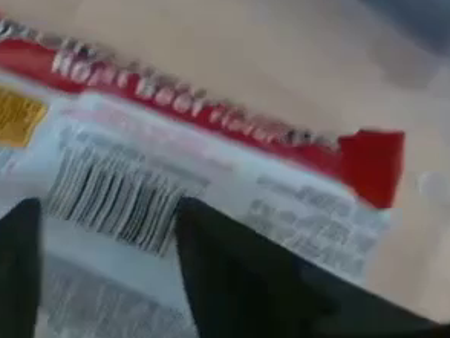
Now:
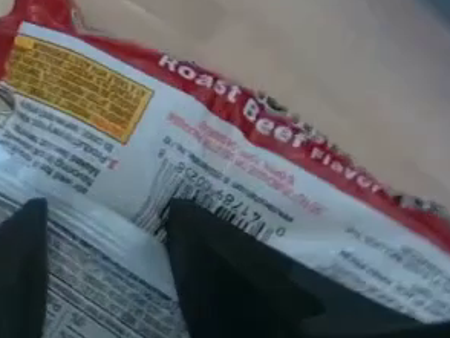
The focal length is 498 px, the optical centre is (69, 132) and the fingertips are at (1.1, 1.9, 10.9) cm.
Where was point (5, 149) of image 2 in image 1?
out of view
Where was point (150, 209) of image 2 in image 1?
[57, 197]
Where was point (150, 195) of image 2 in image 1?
[56, 184]
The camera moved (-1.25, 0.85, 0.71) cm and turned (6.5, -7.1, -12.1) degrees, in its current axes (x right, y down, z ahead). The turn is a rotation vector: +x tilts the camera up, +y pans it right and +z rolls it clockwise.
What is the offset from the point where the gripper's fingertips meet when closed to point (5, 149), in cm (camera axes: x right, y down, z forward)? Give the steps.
Match in image 1: out of view, so can't triangulate
Depth by eye ≈ 12.9 cm
Right of the camera = (x − centre x) × depth / focal length = (5 − 69) × 12.9 / 498 = -1.7 cm
Down from the camera = (y − centre y) × depth / focal length = (149 − 132) × 12.9 / 498 = 0.4 cm
From the fingertips = (right, down, depth) − fingertips = (-1.7, 0.4, 12.9) − (1.1, 1.9, 10.9) = (-2.8, -1.5, 2.0) cm
Between the fingers? no
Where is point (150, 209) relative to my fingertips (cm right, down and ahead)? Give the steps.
Match in image 1: (57, 197)
Lens distortion: small
Without the rotation = (57, 197) rotated by (-6.5, 7.1, 12.1) degrees = (99, 258)
Parallax in x = 99 − 150 = -51 px
Pixels from centre = 99 − 69 = 30 px
Depth = (focal length × move right − pixels from centre × move ahead) / parallax = (498 × (-1.25) − 30 × 0.71) / (-51) = (-622.5 − 21.3) / (-51) = -643.8 / (-51) = 12.6 cm
Right of the camera = (x − centre x) × depth / focal length = (150 − 69) × 12.6 / 498 = 2.0 cm
Down from the camera = (y − centre y) × depth / focal length = (209 − 132) × 12.6 / 498 = 1.9 cm
From the fingertips = (right, down, depth) − fingertips = (2.0, 1.9, 12.6) − (1.1, 1.9, 10.9) = (0.9, 0.0, 1.7) cm
Between the fingers? no
